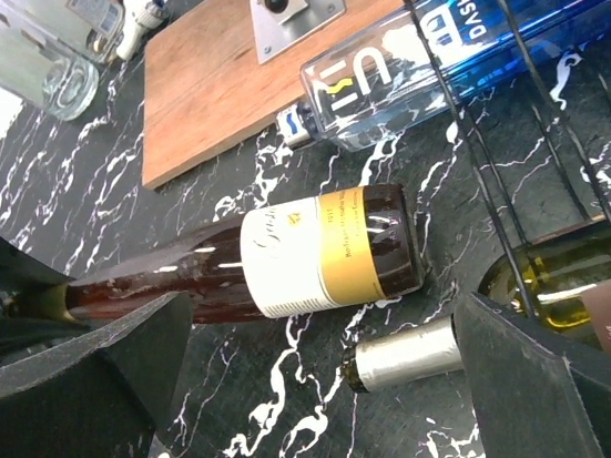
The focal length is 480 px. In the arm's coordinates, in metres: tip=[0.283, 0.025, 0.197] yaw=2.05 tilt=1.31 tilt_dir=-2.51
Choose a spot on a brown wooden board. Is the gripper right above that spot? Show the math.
Brown wooden board: at (217, 94)
Where the gripper would land: (441, 356)
Error right in the picture: about -0.221 m
Error up in the picture: about 0.294 m
Picture right, in the arm's axes = (cos(yaw), sin(yaw)) = (cos(2.05), sin(2.05)) = (-0.461, 0.887)
Picture up, in the arm's axes = (-sin(yaw), cos(yaw)) = (-0.887, -0.461)
Move = error right * picture right + error up * picture up = -0.221 * (-0.461, 0.887) + 0.294 * (-0.887, -0.461) = (-0.159, -0.332) m
Goal = tip + move = (0.283, 0.025) + (-0.159, -0.332) = (0.124, -0.307) m
Length of the move = sqrt((-0.159)^2 + (-0.332)^2) = 0.368 m
Lined up (within 0.02 m)? 0.368 >= 0.02, so no
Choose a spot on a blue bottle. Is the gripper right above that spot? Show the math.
Blue bottle: at (370, 84)
Where the gripper would land: (441, 356)
Error right in the picture: about -0.024 m
Error up in the picture: about 0.175 m
Picture right, in the arm's axes = (cos(yaw), sin(yaw)) = (cos(2.05), sin(2.05)) = (-0.461, 0.887)
Picture up, in the arm's axes = (-sin(yaw), cos(yaw)) = (-0.887, -0.461)
Move = error right * picture right + error up * picture up = -0.024 * (-0.461, 0.887) + 0.175 * (-0.887, -0.461) = (-0.144, -0.102) m
Goal = tip + move = (0.283, 0.025) + (-0.144, -0.102) = (0.139, -0.077) m
Length of the move = sqrt((-0.144)^2 + (-0.102)^2) = 0.176 m
Lined up (within 0.02 m)? 0.176 >= 0.02, so no
